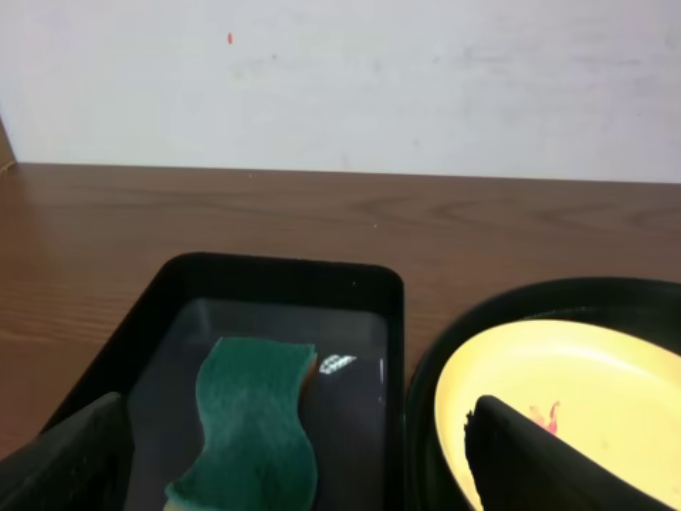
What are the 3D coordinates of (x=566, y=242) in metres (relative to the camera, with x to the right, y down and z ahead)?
(0.221, -0.013, 0.474)

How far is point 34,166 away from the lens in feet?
2.076

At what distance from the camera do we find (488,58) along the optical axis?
524mm

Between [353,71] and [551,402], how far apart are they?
40.7 centimetres

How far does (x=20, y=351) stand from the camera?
0.327 m

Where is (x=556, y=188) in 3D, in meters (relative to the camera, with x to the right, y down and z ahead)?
(0.258, -0.081, 0.578)

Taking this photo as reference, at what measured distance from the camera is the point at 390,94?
1.811 ft

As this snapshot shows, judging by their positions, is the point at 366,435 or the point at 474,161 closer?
the point at 366,435

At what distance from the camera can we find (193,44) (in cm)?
53.4

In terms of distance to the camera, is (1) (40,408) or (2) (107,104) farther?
(2) (107,104)

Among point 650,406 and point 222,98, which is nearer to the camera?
point 650,406

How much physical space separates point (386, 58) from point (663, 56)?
0.288m

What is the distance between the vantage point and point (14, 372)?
310 mm

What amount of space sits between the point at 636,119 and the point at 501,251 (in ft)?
0.836

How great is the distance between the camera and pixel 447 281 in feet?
1.361

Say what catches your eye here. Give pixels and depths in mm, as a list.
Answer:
- green sponge (256, 427): 247 mm

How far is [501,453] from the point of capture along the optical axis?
3.31 inches

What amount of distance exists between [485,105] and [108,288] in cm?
45.6
